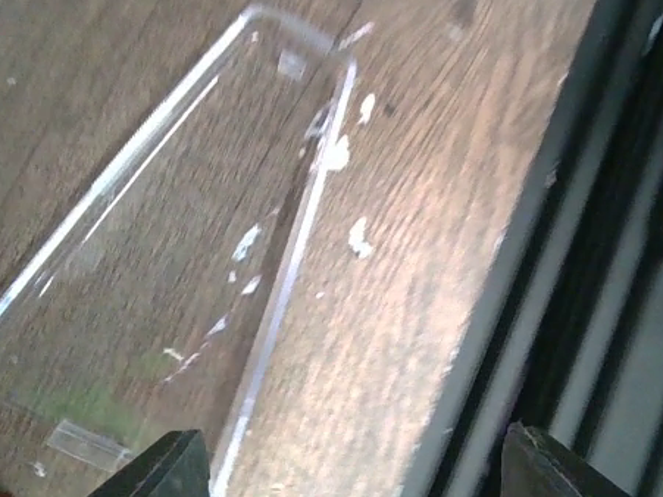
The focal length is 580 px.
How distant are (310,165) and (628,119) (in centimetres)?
12.3

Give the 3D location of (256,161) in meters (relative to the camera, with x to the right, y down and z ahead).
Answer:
(-0.024, -0.028, 0.184)

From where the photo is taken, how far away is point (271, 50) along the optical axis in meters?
0.187

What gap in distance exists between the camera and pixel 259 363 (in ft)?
0.589

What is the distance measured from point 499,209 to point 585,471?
134 mm

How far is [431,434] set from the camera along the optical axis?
0.620 feet

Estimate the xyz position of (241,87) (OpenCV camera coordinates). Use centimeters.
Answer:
(-2.8, -5.1, 18.5)

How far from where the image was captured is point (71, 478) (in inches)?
6.61

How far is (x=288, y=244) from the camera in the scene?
0.184m

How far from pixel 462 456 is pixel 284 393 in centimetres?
6.5

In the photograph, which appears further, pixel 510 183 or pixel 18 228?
pixel 510 183

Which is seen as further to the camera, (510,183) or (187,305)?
(510,183)

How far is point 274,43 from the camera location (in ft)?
0.615

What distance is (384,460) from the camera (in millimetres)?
184

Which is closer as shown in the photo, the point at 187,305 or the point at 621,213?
the point at 187,305

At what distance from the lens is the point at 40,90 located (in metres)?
0.174

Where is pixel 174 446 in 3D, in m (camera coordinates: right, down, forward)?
(-0.023, 0.029, 0.083)

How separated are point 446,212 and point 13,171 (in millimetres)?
134

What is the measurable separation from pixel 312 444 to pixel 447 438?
1.81 inches

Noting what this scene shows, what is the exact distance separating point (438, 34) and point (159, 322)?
0.133 meters

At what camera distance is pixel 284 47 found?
188 mm
